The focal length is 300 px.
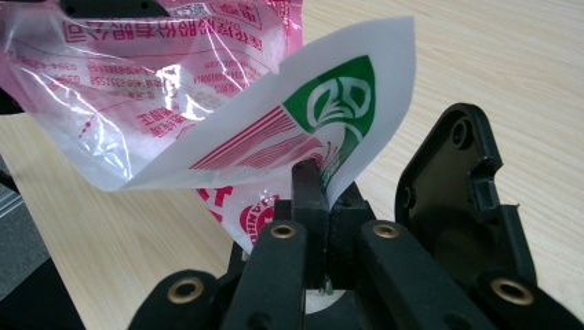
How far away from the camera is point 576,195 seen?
0.763ft

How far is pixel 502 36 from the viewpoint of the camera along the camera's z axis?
1.118ft

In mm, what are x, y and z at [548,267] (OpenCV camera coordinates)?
(181, 72, 209)

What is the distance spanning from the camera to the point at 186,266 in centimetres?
24.3

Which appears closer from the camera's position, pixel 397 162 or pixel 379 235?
pixel 379 235

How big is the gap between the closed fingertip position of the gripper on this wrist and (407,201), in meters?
0.05

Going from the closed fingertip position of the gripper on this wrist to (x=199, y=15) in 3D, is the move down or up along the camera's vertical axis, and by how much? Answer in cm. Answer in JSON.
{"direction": "up", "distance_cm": 7.3}

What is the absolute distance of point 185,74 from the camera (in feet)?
0.43

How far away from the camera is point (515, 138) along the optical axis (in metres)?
0.27

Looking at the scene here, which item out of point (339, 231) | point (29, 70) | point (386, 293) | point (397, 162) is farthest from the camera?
point (397, 162)

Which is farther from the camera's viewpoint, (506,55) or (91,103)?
(506,55)

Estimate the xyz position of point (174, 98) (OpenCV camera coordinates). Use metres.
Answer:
(-0.051, -0.029, 0.131)

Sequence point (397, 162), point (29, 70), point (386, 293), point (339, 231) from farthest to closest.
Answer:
point (397, 162) → point (29, 70) → point (339, 231) → point (386, 293)

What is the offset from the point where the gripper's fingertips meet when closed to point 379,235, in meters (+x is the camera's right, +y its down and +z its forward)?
(0.012, 0.010, -0.042)

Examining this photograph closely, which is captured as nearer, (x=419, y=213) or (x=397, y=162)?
(x=419, y=213)

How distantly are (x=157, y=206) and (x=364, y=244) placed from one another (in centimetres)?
25.2

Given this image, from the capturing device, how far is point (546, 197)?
235mm

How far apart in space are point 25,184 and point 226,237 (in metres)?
0.24

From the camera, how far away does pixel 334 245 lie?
8.0 cm

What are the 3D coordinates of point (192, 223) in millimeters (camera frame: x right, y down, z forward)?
(-88, 52, 264)

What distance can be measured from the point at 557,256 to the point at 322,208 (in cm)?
23.1

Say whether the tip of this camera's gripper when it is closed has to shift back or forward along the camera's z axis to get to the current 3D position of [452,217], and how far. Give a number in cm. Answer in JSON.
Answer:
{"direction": "back", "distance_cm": 3.2}

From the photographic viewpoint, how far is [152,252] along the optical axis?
0.25 meters

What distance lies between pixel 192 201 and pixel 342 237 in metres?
0.22

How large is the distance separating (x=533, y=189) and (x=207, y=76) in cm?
26.3

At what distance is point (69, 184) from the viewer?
1.003 feet

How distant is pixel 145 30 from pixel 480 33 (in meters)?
0.37
